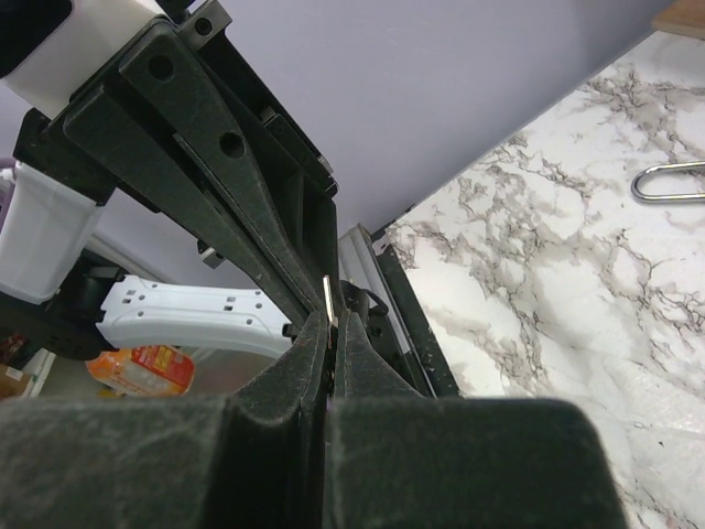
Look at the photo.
How far is point (343, 94) from where the picture was taken in centimeters? Tell me briefly.

About 58.7 centimeters from the camera.

How far is point (45, 233) from where the picture was taken in centimeters? Tell me briefly.

About 31.9 centimeters from the camera.

How far is point (422, 226) from where the picture was taken in centimeters? Tell me briefly.

About 62.0 centimeters from the camera.

How far is point (560, 222) from where the picture was taken in centimeters? Tell me briefly.

About 47.9 centimeters from the camera.

How far is point (119, 320) from where the picture was taken in centimeters? Tell me briefly.

About 41.1 centimeters from the camera.

